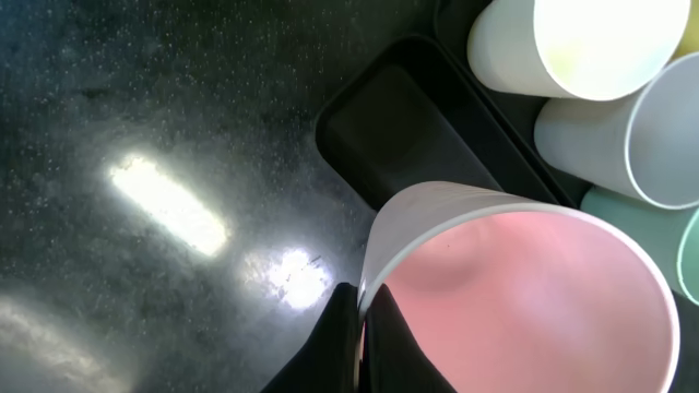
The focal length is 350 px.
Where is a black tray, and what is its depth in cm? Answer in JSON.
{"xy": [409, 131], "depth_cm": 24.4}
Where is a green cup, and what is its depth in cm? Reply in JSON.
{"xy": [663, 229], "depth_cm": 20.3}
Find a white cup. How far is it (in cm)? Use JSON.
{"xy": [557, 48], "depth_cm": 18.3}
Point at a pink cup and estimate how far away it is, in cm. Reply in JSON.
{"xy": [530, 290], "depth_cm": 13.1}
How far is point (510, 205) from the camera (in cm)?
8.0
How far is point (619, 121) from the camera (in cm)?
18.0
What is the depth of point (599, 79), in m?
0.177
